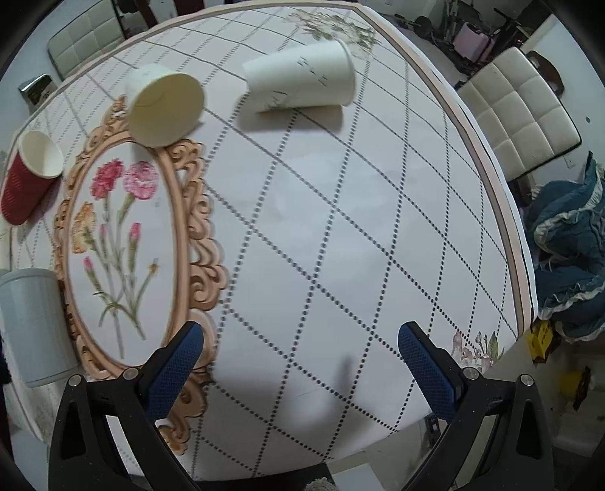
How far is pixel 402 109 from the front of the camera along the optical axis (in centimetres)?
21.1

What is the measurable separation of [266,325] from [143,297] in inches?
4.15

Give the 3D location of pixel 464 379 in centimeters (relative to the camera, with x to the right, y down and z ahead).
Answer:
(5.9, 4.4, 6.0)

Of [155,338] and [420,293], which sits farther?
[420,293]

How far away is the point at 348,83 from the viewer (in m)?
0.150

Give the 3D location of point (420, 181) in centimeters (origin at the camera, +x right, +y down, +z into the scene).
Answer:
(11.7, -7.3, 19.8)

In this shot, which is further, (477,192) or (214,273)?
(477,192)

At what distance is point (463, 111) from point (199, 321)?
414 millimetres

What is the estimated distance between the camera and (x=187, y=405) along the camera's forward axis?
14.9 cm

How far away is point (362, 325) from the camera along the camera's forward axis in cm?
17.3

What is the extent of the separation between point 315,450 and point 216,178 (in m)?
0.250

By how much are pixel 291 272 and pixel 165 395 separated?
0.404ft

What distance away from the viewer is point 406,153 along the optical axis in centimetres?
20.1

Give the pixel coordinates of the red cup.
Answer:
[30,177]

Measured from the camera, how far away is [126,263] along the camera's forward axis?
159 millimetres

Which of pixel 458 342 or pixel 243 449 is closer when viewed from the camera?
pixel 243 449

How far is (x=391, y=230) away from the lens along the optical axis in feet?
0.611

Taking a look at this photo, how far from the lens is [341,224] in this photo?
182 millimetres
